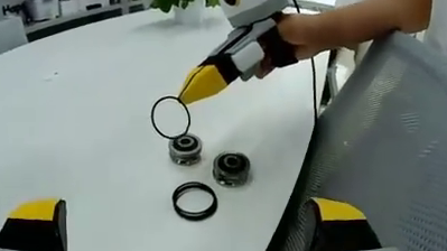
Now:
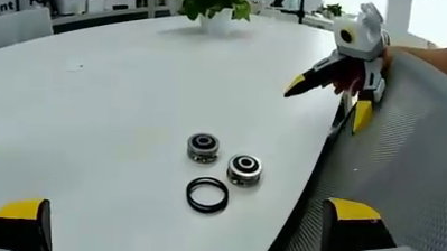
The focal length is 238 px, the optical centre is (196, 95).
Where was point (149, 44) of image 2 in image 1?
[124, 42]
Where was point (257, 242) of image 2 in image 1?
[251, 244]
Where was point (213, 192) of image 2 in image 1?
[200, 197]
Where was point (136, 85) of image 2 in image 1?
[112, 88]
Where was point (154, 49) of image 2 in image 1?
[129, 47]
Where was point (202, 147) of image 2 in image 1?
[184, 149]
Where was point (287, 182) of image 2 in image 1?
[277, 176]
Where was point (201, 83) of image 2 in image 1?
[179, 78]
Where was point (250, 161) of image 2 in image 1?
[236, 160]
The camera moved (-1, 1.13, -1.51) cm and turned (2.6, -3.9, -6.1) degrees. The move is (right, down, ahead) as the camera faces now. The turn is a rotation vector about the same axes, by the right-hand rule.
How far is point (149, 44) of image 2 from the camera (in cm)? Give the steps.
Match in image 1: (124, 42)
Lens distortion: small
Corrected for the turn = (124, 42) rotated by (-2.6, 3.9, 6.1) degrees = (147, 48)
Disparity in y = 48 − 44 = 4 px, too small to triangulate
Depth ≈ 83.5 cm
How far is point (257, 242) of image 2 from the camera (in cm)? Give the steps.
Match in image 1: (251, 244)
Lens distortion: too large to triangulate
Depth ≈ 19.0 cm
